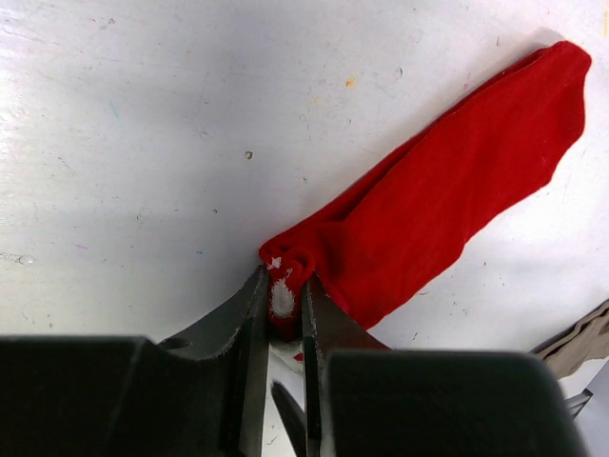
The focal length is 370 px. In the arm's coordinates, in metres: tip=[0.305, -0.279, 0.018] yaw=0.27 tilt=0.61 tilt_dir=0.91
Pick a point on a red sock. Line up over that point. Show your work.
Red sock: at (377, 243)
Going straight down, the gripper lands at: (278, 263)
Gap right in the picture ≈ 0.041 m
Gap up in the picture ≈ 0.005 m
Picture right, in the arm's axes = (cos(yaw), sin(yaw)) = (cos(0.27), sin(0.27)) = (0.964, 0.267)
Picture up, in the arm's axes = (-sin(yaw), cos(yaw)) = (-0.267, 0.964)
Move = gap right * picture right + gap up * picture up = 0.041 * (0.964, 0.267) + 0.005 * (-0.267, 0.964) = (0.038, 0.016) m
Target = tip + move = (0.305, -0.279) + (0.038, 0.016) = (0.343, -0.263) m
Distance to move = sqrt(0.038^2 + 0.016^2) = 0.041 m
Already lined up (within 0.02 m)? 0.041 >= 0.02, so no
